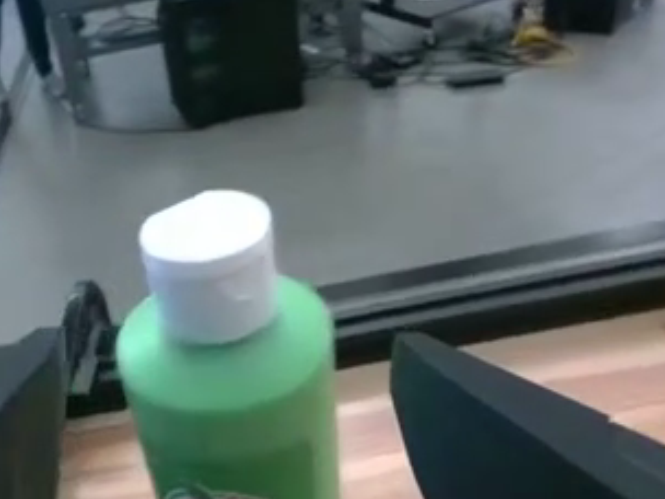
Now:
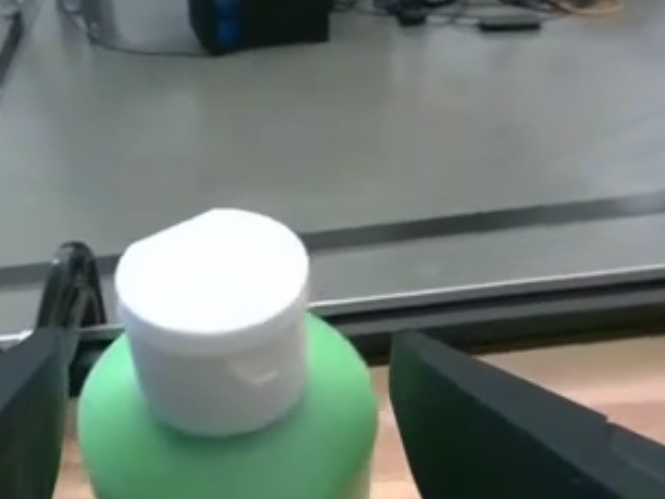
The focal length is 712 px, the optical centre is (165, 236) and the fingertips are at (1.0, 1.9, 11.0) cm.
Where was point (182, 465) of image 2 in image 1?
[191, 366]
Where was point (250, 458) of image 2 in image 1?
[237, 359]
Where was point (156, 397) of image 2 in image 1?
[171, 317]
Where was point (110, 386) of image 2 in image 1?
[142, 332]
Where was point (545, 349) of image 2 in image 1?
[508, 338]
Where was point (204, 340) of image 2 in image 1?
[200, 266]
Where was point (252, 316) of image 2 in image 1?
[232, 249]
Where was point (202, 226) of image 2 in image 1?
[198, 200]
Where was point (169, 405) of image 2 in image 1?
[179, 322]
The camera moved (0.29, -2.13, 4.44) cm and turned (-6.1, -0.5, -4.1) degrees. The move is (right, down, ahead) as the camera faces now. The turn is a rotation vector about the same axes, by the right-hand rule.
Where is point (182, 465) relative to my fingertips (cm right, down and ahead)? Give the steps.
Match in image 1: (191, 366)
Lens distortion: small
Without the rotation = (191, 366) rotated by (6.1, 0.5, 4.1) degrees = (190, 291)
Shift in y = 291 - 465 = -174 px
Pixels from centre = 291 - 236 = 55 px
Depth = (focal length * move down - pixels from centre * move ahead) / shift = (712 * (-2.13) - 55 * 4.44) / (-174) = (-1516.56 - 244.2) / (-174) = -1760.76 / (-174) = 10.1 cm
Right of the camera = (x - centre x) * depth / focal length = (182 - 165) * 10.1 / 712 = 0.2 cm
Down from the camera = (y - centre y) * depth / focal length = (465 - 236) * 10.1 / 712 = 3.2 cm
From the fingertips = (right, down, depth) - fingertips = (0.2, 3.2, 10.1) - (1.0, 1.9, 11.0) = (-0.8, 1.3, -0.9) cm
Between the fingers? yes
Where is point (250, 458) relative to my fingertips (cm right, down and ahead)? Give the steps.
Match in image 1: (237, 359)
Lens distortion: small
Without the rotation = (237, 359) rotated by (6.1, 0.5, 4.1) degrees = (236, 287)
Shift in y = 287 - 458 = -171 px
Pixels from centre = 287 - 236 = 51 px
Depth = (focal length * move down - pixels from centre * move ahead) / shift = (712 * (-2.13) - 51 * 4.44) / (-171) = (-1516.56 - 226.44) / (-171) = -1743 / (-171) = 10.2 cm
Right of the camera = (x - centre x) * depth / focal length = (250 - 165) * 10.2 / 712 = 1.2 cm
Down from the camera = (y - centre y) * depth / focal length = (458 - 236) * 10.2 / 712 = 3.2 cm
From the fingertips = (right, down, depth) - fingertips = (1.2, 3.2, 10.2) - (1.0, 1.9, 11.0) = (0.2, 1.3, -0.8) cm
Between the fingers? yes
